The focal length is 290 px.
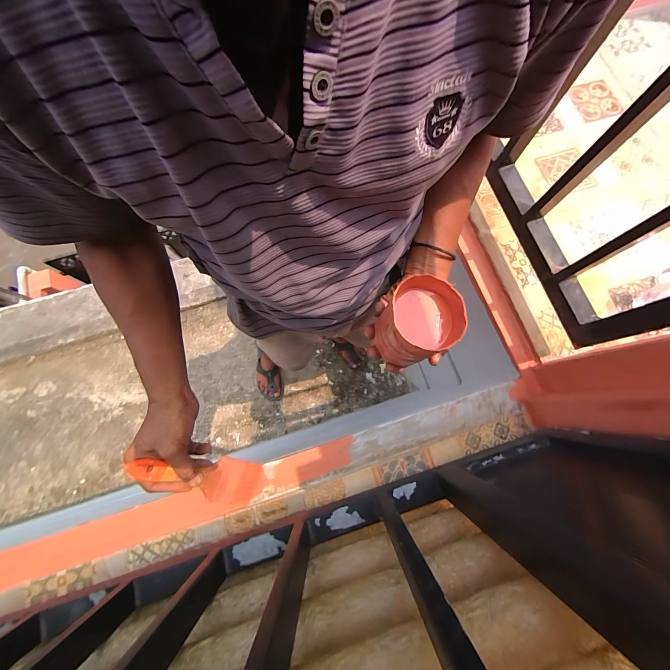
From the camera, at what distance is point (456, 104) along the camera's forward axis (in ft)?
0.65

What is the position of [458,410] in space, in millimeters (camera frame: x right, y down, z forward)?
(230, 141, 535)

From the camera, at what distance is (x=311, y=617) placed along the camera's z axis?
0.27 meters

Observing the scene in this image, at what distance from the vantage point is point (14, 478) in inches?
48.85

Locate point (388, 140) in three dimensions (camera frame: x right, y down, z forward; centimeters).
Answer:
(3.7, -13.7, 20.3)

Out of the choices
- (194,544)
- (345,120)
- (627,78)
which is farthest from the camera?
(627,78)

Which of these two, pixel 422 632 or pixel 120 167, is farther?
pixel 422 632

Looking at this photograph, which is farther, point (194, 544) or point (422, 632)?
point (194, 544)

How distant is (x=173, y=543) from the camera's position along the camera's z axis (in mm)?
482

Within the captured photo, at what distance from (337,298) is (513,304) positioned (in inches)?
15.87

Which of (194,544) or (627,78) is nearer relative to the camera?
(194,544)

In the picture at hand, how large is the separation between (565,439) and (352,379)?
0.99m

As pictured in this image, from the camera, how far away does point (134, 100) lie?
0.15m

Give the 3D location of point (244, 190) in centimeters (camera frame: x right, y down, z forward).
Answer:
(-6.5, -10.4, 20.6)

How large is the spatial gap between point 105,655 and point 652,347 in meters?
0.74

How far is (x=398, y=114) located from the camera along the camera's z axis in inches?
7.38

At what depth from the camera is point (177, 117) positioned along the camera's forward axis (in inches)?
6.26

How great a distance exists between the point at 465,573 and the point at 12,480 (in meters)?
1.84

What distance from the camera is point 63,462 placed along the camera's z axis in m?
1.26

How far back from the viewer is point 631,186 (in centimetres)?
63.4

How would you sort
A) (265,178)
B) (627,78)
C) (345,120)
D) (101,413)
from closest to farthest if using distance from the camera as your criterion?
(345,120) → (265,178) → (627,78) → (101,413)

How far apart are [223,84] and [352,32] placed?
71 mm

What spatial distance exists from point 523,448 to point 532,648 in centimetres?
26.8
